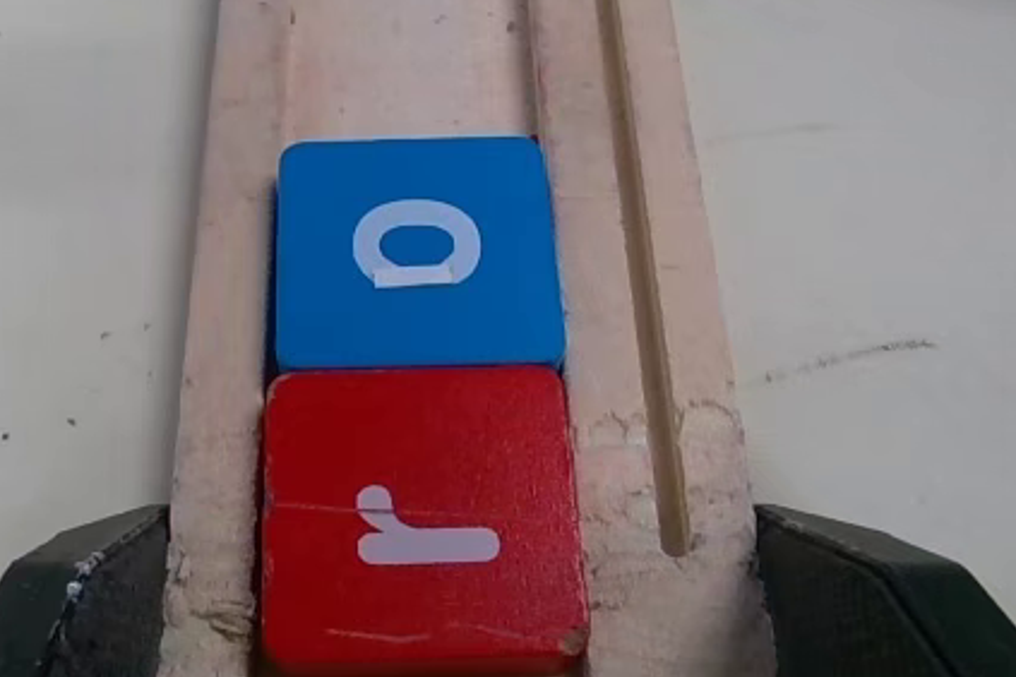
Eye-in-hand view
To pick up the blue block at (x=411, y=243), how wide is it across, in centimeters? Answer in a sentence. The real-world width of the blue block at (x=411, y=243) is close to 3.0 centimeters.
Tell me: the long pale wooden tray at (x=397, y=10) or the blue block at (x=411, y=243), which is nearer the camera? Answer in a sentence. Of the two, the long pale wooden tray at (x=397, y=10) and the blue block at (x=411, y=243), the one nearest the camera is the blue block.
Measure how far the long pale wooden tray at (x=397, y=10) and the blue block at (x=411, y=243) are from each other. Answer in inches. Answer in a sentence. Between the long pale wooden tray at (x=397, y=10) and the blue block at (x=411, y=243), the distance is 1.8 inches.
